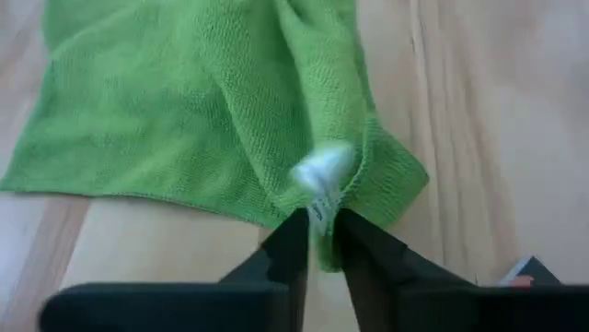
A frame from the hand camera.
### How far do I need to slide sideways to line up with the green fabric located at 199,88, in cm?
Left 6.9 cm

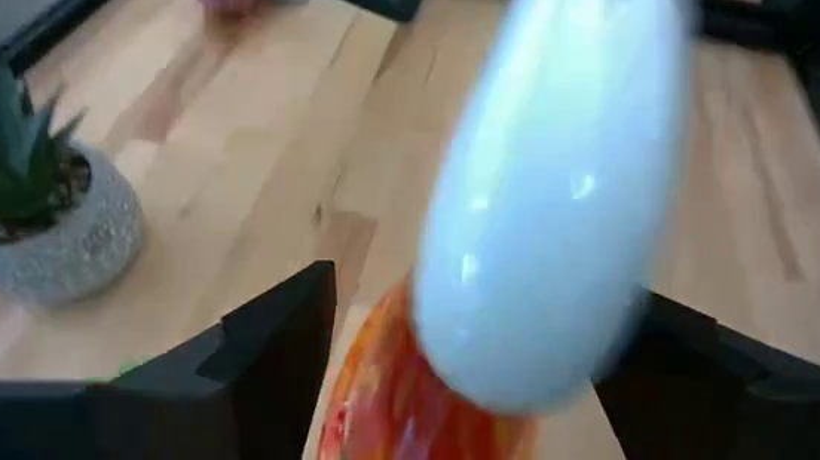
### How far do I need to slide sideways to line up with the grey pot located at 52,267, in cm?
Left 21.0 cm

